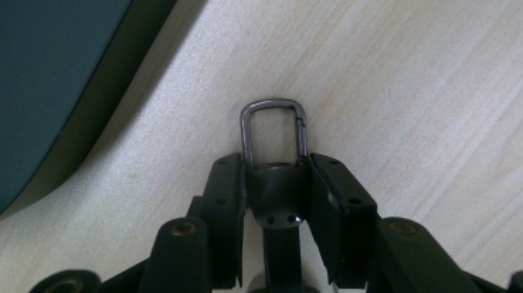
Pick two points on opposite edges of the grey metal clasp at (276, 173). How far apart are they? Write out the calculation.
Real span ≈ 4.2 cm
Edges: (272, 99), (280, 229)
Span in the image = √((280 - 272)² + (229 - 99)²) = 130 px
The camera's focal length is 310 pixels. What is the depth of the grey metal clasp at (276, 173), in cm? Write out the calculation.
Distance from the camera = focal length × real span / span in the image = 310 × 4.2 / 130 = 10.0 cm
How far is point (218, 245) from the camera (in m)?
0.07
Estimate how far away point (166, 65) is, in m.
0.10
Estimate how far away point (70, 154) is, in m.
0.09
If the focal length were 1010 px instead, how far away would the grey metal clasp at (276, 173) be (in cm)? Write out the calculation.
Distance from the camera = focal length × real span / span in the image = 1010 × 4.2 / 130 = 32.6 cm
